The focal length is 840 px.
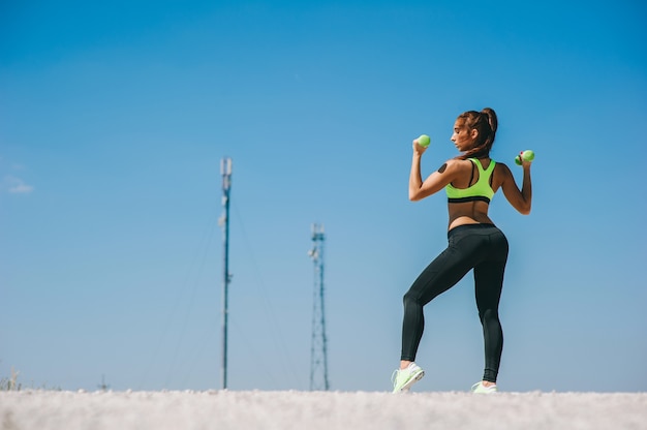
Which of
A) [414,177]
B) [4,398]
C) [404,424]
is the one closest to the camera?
[404,424]

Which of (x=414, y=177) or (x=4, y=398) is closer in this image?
(x=4, y=398)

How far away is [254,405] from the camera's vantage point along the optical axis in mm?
4246

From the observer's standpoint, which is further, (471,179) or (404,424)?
(471,179)

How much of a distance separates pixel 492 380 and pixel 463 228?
121 centimetres

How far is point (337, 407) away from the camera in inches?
165

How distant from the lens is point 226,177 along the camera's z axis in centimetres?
2864

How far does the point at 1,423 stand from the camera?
4.04m

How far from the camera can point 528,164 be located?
7.38m

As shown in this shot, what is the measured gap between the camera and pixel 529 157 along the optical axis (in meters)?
7.36

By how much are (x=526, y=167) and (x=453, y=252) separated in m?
1.33

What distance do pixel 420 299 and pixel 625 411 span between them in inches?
89.0

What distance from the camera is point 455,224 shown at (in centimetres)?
679

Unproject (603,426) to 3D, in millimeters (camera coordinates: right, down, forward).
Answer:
(1339, 1012, 4039)

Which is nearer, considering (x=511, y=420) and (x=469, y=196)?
(x=511, y=420)

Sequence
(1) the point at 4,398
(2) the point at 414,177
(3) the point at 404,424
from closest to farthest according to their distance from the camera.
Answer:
(3) the point at 404,424 → (1) the point at 4,398 → (2) the point at 414,177

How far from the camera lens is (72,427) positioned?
3.88 m

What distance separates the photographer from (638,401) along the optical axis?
4.87 meters

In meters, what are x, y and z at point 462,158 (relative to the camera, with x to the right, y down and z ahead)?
(1.14, -0.46, 6.92)

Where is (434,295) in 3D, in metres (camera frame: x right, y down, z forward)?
(0.86, 0.62, 6.52)

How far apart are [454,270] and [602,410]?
222 cm

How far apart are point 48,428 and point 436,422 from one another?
181 cm

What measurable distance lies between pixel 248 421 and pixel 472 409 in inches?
44.8
